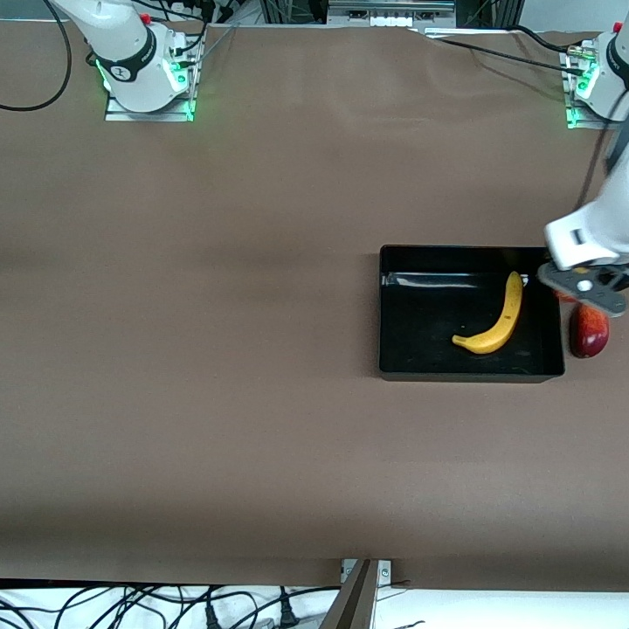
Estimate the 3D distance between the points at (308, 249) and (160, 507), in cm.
55.4
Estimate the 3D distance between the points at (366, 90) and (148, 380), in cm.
77.4
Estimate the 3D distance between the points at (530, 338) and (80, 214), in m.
0.951
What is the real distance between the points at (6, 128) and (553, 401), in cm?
129.5
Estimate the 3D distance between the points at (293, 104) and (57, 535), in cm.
96.7
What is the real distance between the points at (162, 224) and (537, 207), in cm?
78.3
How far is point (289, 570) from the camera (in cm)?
96.7
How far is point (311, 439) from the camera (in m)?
1.041
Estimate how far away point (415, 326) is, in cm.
109.9
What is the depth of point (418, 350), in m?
1.085
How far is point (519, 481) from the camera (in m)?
1.014
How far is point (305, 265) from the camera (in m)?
1.148
